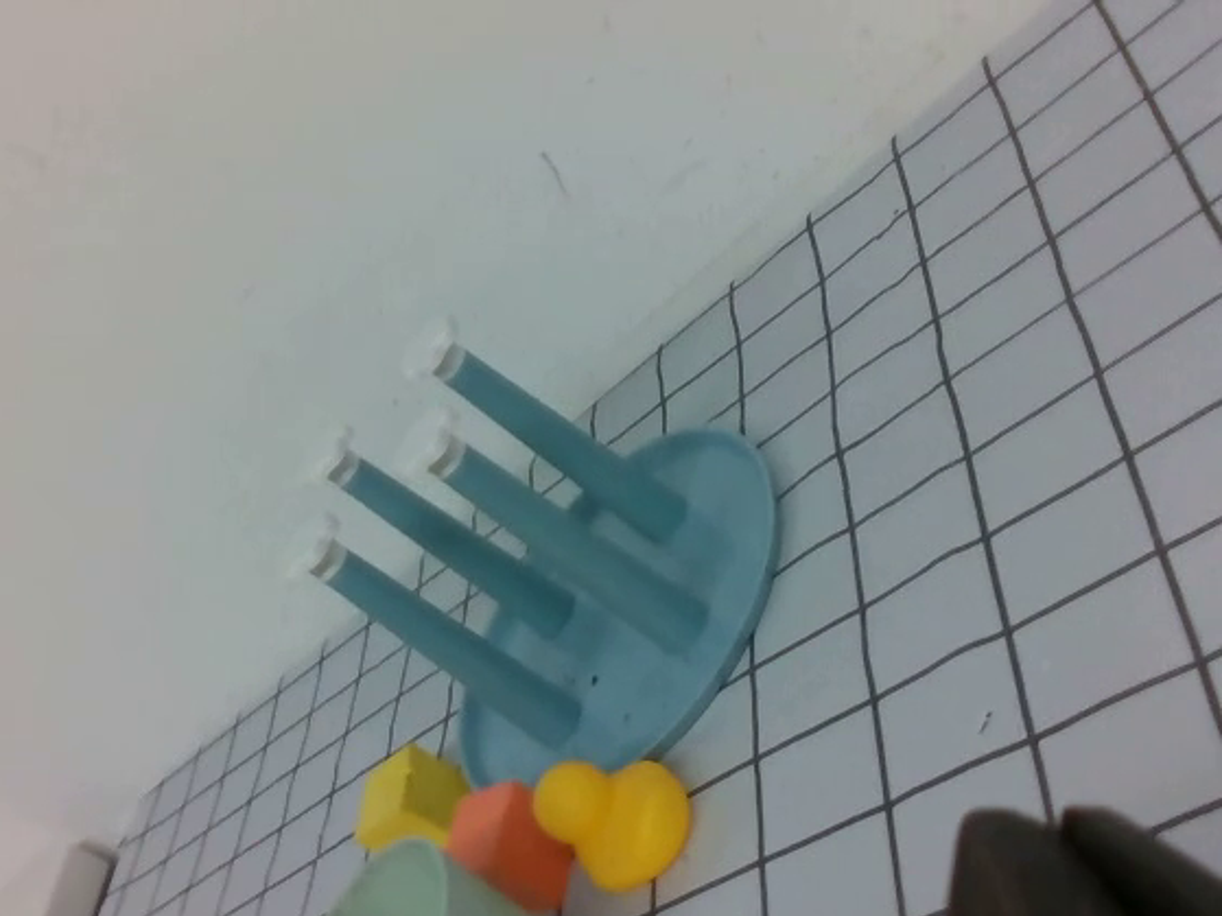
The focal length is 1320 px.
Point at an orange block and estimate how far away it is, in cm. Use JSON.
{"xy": [501, 842], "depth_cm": 48.5}
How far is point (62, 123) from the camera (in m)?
0.611
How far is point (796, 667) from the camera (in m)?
0.466
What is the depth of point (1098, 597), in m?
0.384
